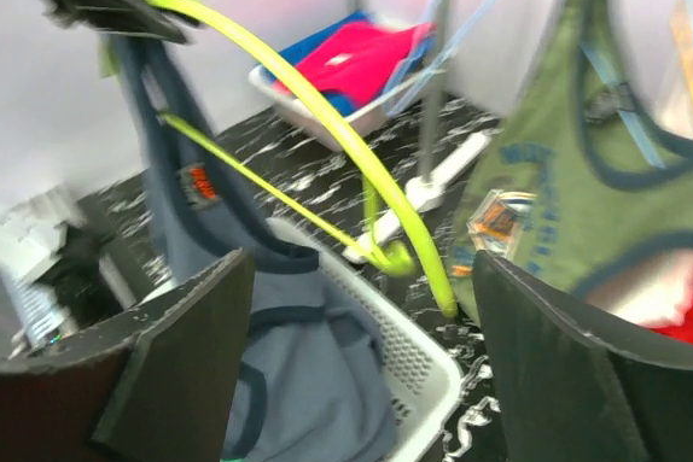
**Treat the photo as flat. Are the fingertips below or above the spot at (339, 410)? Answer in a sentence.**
In the photo, the fingertips are above the spot at (339, 410).

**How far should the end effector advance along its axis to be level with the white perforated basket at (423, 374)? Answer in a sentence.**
I'd say 108mm.

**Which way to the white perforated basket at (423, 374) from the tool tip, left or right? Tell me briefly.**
From what I can see, right.

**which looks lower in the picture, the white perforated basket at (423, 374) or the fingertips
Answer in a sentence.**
The white perforated basket at (423, 374) is lower in the picture.

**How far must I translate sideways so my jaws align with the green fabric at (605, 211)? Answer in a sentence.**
My estimate is 224mm to the right.

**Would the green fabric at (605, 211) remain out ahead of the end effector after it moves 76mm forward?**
Yes.

